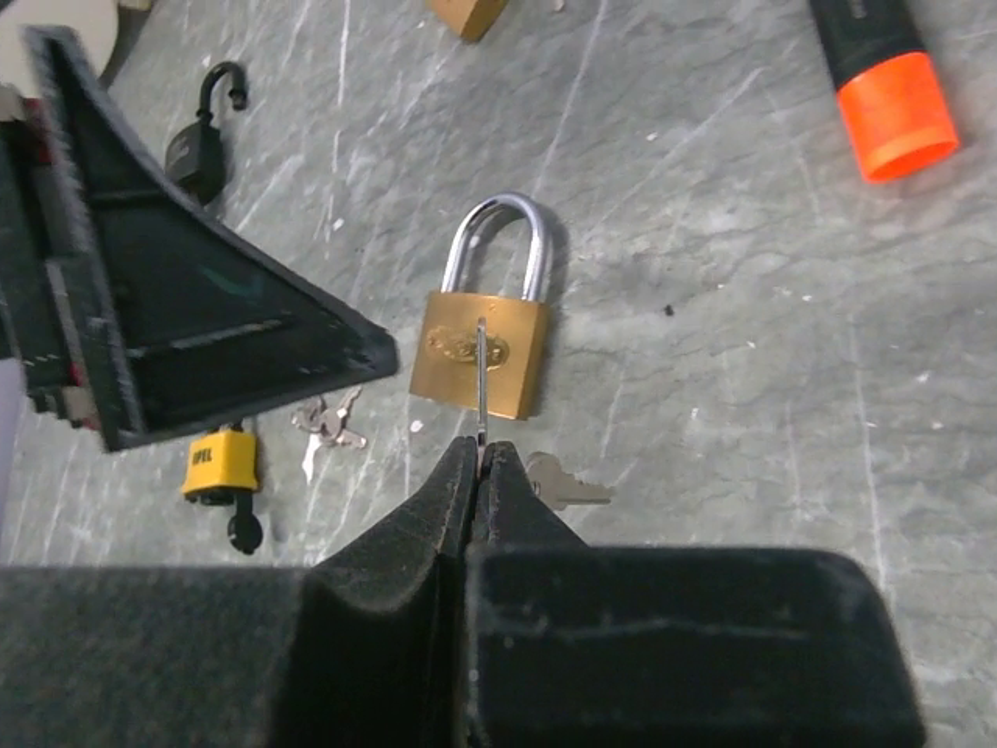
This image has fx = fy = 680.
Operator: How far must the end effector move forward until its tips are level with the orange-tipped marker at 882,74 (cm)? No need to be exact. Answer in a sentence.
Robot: In the gripper's forward direction, the gap from the tips to the orange-tipped marker at 882,74 measures 12 cm.
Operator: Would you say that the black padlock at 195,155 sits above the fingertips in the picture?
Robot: Yes.
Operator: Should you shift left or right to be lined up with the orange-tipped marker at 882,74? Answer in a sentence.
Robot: Measured against the claw, the orange-tipped marker at 882,74 lies right.
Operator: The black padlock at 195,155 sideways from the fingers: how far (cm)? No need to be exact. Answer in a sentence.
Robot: The side-to-side move that centers the gripper on the black padlock at 195,155 is 22 cm to the left.
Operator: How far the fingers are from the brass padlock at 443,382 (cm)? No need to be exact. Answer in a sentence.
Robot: The gap from the gripper tips to the brass padlock at 443,382 is around 16 cm.
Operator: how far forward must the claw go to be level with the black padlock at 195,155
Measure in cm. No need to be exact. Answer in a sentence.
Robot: The gripper's remaining advance to be level with the black padlock at 195,155 is 34 cm.
